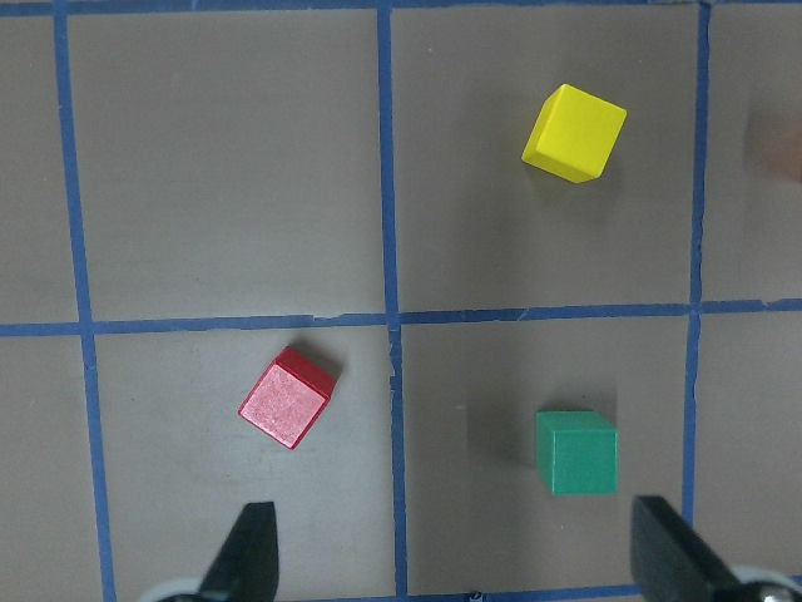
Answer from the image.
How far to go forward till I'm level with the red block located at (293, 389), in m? 0.247 m
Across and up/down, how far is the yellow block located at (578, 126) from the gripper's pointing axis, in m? right by 0.105 m, up by 0.151 m
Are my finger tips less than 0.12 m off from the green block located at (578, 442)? no
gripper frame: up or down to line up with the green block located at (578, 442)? down
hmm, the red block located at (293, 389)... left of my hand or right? left
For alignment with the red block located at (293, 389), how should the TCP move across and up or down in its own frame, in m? left by 0.092 m, down by 0.032 m
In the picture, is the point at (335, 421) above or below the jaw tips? above
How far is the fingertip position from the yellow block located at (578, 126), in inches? 12.5 in
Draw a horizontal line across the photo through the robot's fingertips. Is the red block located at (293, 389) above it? yes
